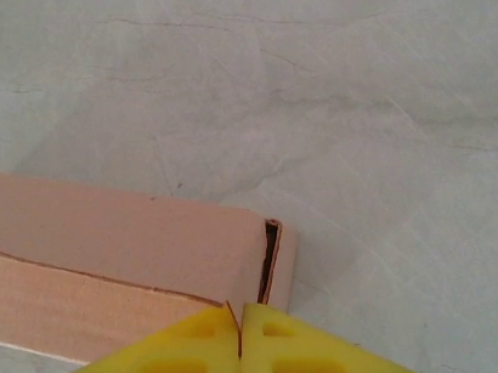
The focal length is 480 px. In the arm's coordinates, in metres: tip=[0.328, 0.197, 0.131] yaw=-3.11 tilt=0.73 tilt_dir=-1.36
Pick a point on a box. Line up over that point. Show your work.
Box: at (33, 248)
Where the gripper would land: (282, 302)
Error right in the picture ≈ -0.047 m
Error up in the picture ≈ 0.016 m
Picture right, in the arm's axes = (cos(yaw), sin(yaw)) = (cos(-3.11), sin(-3.11)) = (-1.000, -0.032)
Picture up, in the arm's axes = (-sin(yaw), cos(yaw)) = (0.032, -1.000)
Move = error right × picture right + error up × picture up = -0.047 × (-1.000, -0.032) + 0.016 × (0.032, -1.000) = (0.048, -0.014) m
New position = tip + move = (0.328, 0.197) + (0.048, -0.014) = (0.376, 0.183) m
Distance to move = √(0.048² + (-0.014)²) = 0.050 m
Lined up before moving (within 0.02 m)? 0.050 ≥ 0.02, so no
